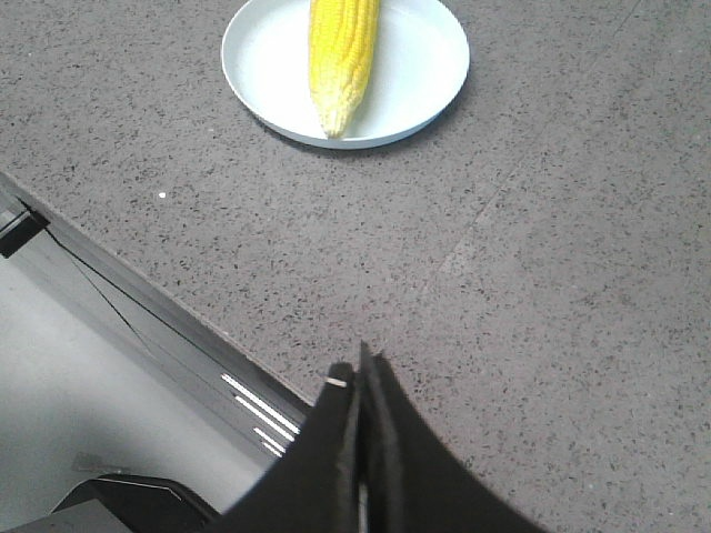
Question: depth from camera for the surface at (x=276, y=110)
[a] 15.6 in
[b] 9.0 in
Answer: a

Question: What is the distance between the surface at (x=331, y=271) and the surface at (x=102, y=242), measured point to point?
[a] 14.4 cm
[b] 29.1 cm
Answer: a

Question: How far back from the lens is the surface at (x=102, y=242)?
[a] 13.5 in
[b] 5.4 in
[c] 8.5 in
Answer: a

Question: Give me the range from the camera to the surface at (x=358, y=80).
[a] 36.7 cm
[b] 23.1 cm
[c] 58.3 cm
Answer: a

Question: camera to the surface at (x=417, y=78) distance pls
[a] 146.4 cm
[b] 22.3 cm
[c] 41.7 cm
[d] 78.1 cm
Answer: c

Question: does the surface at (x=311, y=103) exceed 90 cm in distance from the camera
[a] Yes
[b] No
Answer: b

